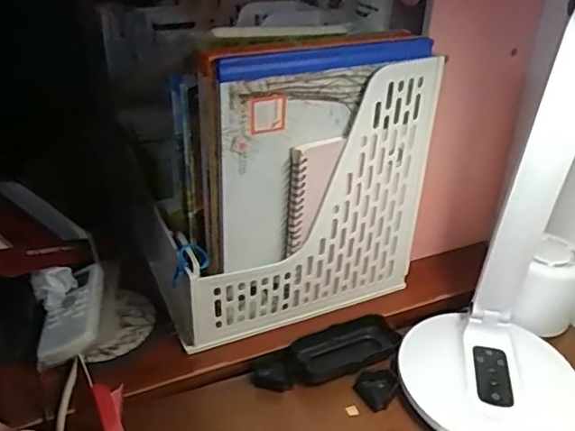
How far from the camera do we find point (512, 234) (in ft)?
1.582

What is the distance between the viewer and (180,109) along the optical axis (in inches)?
18.36

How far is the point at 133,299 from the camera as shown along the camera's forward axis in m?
0.597

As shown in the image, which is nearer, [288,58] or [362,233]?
[288,58]

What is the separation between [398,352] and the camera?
534 millimetres

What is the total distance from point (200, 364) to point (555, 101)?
391 mm

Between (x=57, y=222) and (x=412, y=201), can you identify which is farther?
(x=57, y=222)

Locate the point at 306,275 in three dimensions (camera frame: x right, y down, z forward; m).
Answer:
(0.019, 0.061, 0.543)

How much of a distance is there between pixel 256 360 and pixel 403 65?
0.316 metres

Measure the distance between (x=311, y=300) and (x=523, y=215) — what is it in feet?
0.745

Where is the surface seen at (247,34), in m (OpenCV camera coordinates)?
(-0.031, -0.143, 0.422)

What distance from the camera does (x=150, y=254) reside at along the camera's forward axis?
644 mm

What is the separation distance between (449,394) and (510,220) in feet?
0.547

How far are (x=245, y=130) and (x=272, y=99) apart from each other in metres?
0.033

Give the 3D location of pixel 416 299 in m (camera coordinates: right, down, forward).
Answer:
(0.150, 0.098, 0.619)

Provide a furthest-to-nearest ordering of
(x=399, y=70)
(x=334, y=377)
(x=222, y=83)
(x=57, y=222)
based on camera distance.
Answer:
(x=57, y=222), (x=334, y=377), (x=399, y=70), (x=222, y=83)

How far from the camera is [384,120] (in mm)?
492

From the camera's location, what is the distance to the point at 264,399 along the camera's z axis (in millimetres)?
510

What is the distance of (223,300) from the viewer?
51.9cm

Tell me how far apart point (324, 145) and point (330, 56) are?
0.078 metres

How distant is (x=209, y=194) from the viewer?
18.90 inches

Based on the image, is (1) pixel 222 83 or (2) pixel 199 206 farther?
(2) pixel 199 206

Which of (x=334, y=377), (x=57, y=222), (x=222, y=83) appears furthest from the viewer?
(x=57, y=222)
